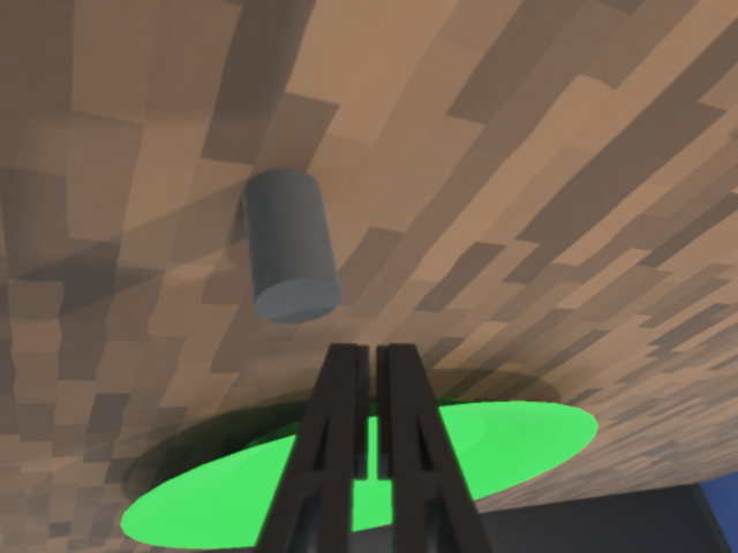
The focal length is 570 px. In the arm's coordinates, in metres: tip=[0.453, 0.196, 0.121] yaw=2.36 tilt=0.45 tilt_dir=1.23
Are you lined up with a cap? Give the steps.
Cap: pixel (290, 248)
Spot straight below the gripper: (333, 176)
Error right in the image: about -0.010 m
Error up in the image: about 0.004 m
Image right, in the arm's axes = (cos(yaw), sin(yaw)) = (cos(2.36), sin(2.36)) = (-0.710, 0.704)
Image up, in the arm's axes = (-sin(yaw), cos(yaw)) = (-0.704, -0.710)
Move = error right * image right + error up * image up = -0.010 * (-0.710, 0.704) + 0.004 * (-0.704, -0.710) = (0.004, -0.010) m
Target = tip + move = (0.453, 0.196) + (0.004, -0.010) = (0.457, 0.186) m
Distance to move = sqrt(0.004^2 + (-0.010)^2) = 0.011 m
Lined up (within 0.02 m)? 0.011 < 0.02, so yes
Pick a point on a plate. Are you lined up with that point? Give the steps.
Plate: pixel (251, 479)
Spot straight below the gripper: (333, 176)
Error right in the image: about -0.051 m
Error up in the image: about -0.201 m
Image right, in the arm's axes = (cos(yaw), sin(yaw)) = (cos(2.36), sin(2.36)) = (-0.710, 0.704)
Image up, in the arm's axes = (-sin(yaw), cos(yaw)) = (-0.704, -0.710)
Move = error right * image right + error up * image up = -0.051 * (-0.710, 0.704) + (-0.201) * (-0.704, -0.710) = (0.178, 0.107) m
Target = tip + move = (0.453, 0.196) + (0.178, 0.107) = (0.631, 0.303) m
Distance to move = sqrt(0.178^2 + 0.107^2) = 0.208 m
Lined up (within 0.02 m)? 0.208 >= 0.02, so no
